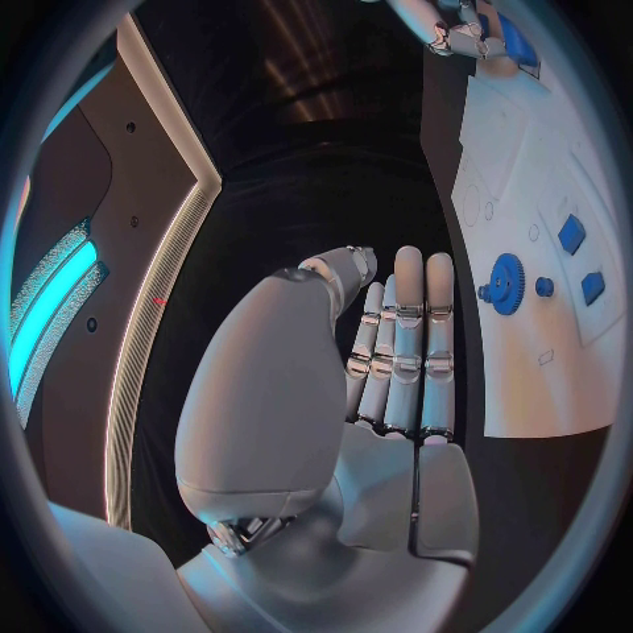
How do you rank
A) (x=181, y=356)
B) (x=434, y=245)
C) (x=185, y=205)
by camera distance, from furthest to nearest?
(x=185, y=205) → (x=181, y=356) → (x=434, y=245)

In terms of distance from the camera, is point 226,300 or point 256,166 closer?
point 226,300

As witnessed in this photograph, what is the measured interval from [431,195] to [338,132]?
75.7 cm

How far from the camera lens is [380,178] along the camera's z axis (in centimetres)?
79.2

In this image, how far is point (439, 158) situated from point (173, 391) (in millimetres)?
1493

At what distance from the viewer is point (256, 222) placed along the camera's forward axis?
3.380ft

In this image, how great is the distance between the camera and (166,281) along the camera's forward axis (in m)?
1.108

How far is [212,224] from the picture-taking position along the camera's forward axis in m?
1.254

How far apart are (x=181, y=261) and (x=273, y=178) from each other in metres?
0.938

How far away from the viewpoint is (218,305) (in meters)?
0.920

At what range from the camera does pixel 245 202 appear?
3.822ft

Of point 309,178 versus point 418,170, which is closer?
point 418,170

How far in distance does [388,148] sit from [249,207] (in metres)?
0.966

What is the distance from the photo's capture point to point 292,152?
1.159 m

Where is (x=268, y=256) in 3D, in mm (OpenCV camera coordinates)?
(-264, -252, 892)

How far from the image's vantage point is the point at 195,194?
1298mm

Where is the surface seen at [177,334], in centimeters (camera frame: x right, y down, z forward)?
(-95.2, 9.7, 97.6)

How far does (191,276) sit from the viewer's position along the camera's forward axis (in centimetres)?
112.2

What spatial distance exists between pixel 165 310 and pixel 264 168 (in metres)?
1.232

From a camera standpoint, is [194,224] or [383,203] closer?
[383,203]

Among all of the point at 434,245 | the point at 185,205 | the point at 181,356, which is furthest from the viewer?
the point at 185,205

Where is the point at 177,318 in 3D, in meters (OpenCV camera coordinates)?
(-1.001, 0.012, 1.030)

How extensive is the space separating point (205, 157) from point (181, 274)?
0.988m
